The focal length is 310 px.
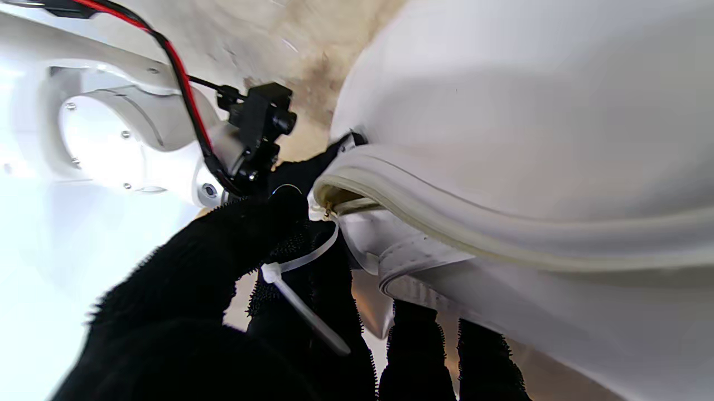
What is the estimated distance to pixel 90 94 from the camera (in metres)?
0.210

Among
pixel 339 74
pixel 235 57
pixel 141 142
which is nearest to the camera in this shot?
pixel 141 142

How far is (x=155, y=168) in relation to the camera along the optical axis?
0.232 meters

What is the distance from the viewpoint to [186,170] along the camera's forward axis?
0.230 meters

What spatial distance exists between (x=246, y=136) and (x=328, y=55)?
11.2 cm

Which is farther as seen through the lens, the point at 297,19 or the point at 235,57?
the point at 235,57

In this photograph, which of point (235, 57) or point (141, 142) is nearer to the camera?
point (141, 142)

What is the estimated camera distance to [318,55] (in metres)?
0.281

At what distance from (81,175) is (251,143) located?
0.150m

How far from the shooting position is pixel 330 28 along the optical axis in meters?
0.239

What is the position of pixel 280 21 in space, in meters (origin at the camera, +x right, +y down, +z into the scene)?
(-0.060, -0.166, 0.267)

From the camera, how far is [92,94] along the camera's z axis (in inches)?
8.26

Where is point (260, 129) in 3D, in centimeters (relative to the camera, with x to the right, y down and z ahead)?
(-6.4, -5.9, 22.1)

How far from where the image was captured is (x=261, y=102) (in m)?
0.212

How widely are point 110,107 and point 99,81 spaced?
0.095ft

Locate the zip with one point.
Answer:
(304, 260)

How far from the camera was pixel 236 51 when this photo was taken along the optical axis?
36.6 centimetres

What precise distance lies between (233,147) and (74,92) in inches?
4.72
